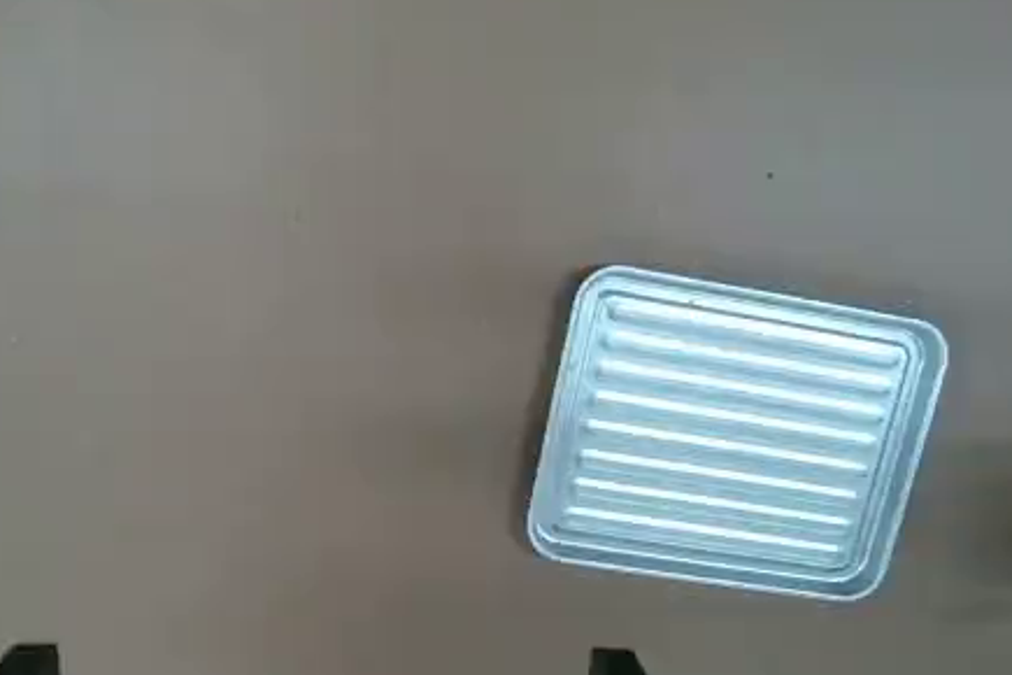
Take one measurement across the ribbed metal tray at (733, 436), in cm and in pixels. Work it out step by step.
Actual span ≈ 19.7 cm
Edges: (711, 580), (763, 294)
Span in the image = √((763 - 711)² + (580 - 294)²) = 291 px
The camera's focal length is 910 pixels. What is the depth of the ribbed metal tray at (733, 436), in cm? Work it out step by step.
Depth = focal length × actual span / span in the image = 910 × 19.7 / 291 = 61.6 cm
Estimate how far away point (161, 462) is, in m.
0.58
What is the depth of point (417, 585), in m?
0.61
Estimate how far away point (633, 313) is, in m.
0.57
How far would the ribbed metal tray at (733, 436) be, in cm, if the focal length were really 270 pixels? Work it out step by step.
Depth = focal length × actual span / span in the image = 270 × 19.7 / 291 = 18.3 cm
